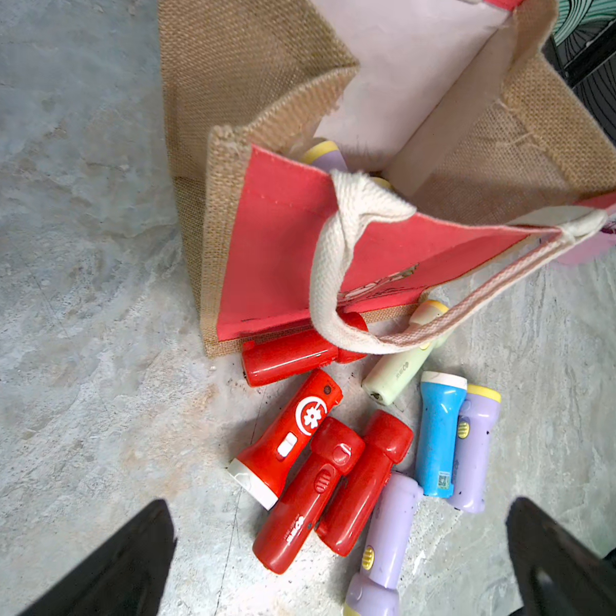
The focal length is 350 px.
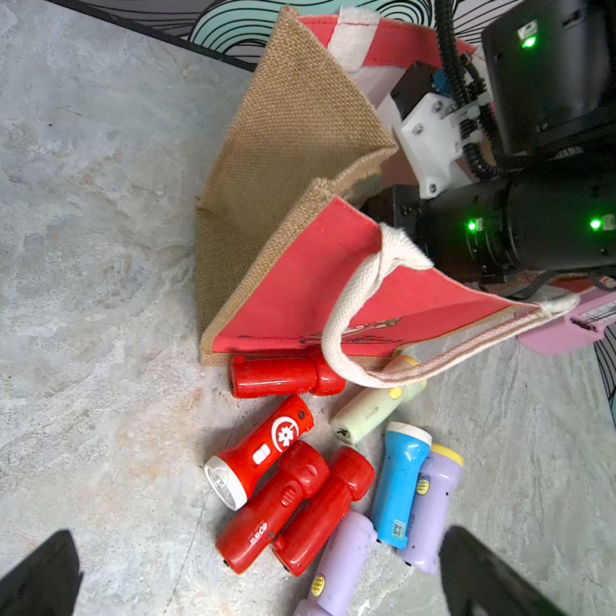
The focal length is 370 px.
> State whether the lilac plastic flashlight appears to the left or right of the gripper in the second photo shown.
Right.
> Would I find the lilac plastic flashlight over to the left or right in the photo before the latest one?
Right.
